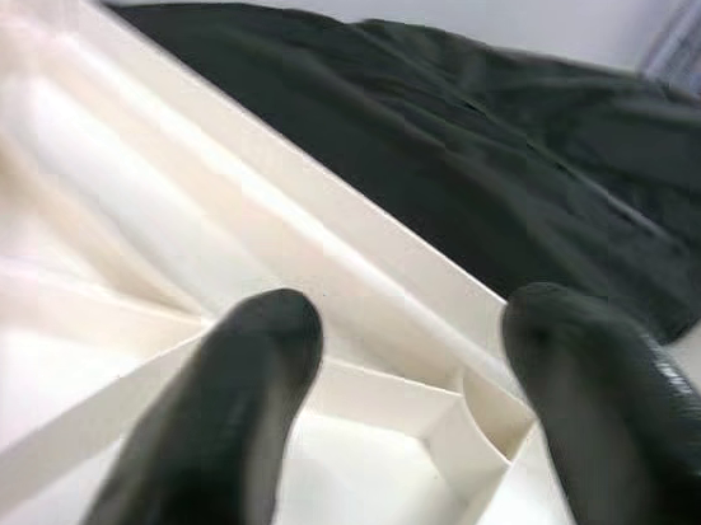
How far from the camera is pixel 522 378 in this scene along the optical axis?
0.292 ft

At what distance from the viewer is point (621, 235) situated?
428 mm

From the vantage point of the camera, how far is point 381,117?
17.56 inches

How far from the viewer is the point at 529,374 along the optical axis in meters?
0.085

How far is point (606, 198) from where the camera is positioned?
1.550 feet

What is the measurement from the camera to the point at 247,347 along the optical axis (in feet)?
0.250

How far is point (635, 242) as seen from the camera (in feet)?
1.395

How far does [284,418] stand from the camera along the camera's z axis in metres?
0.077

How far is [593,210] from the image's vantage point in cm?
44.7
